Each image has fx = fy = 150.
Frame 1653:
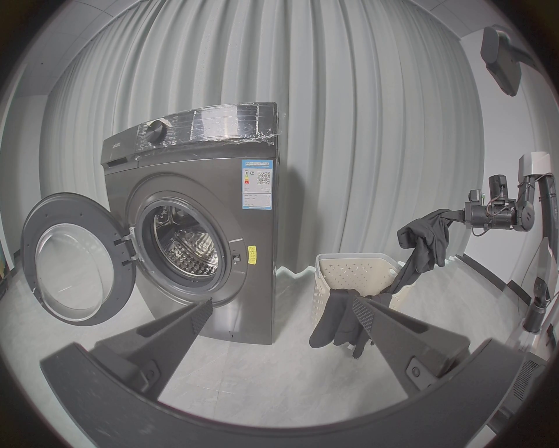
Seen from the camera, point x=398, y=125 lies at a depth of 69.5 cm.
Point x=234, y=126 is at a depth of 27.5 cm.
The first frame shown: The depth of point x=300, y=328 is 64.2 cm.
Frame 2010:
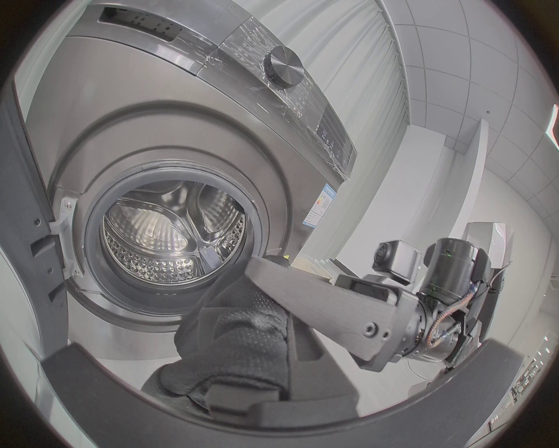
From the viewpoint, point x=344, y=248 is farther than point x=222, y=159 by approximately 214.7 cm.
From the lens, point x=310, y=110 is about 20.9 cm away.
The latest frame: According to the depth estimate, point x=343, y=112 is 92.7 cm from the camera.
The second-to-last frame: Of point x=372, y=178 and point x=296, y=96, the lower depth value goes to point x=296, y=96.
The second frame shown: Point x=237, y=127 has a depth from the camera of 17.4 cm.
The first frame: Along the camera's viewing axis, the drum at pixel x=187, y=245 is 69.9 cm out.
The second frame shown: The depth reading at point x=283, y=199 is 29.0 cm.
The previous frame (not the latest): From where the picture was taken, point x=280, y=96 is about 68.1 cm away.
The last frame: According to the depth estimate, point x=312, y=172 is 29.0 cm from the camera.
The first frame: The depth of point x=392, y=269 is 57.9 cm.
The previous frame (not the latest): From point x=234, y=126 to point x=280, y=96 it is 65.6 cm.
